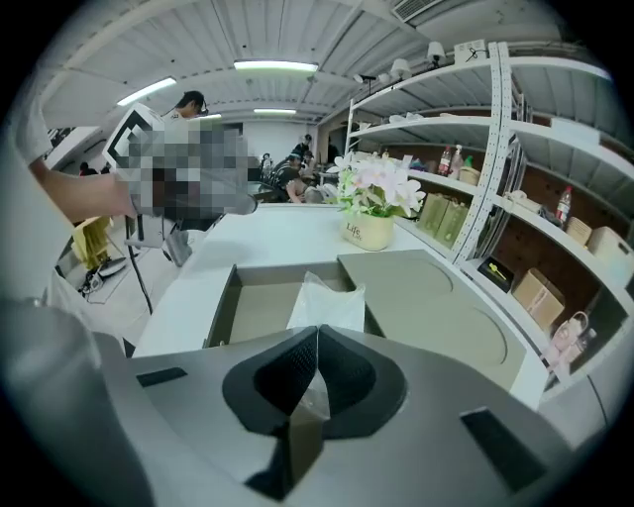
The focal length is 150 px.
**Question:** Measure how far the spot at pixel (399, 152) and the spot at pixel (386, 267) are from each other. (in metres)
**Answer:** 2.328 metres.

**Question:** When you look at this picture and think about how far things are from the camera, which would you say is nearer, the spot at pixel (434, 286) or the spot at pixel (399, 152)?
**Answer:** The spot at pixel (434, 286).

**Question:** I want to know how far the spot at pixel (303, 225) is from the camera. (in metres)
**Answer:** 0.422 metres.

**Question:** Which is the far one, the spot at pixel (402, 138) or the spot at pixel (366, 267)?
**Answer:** The spot at pixel (402, 138).

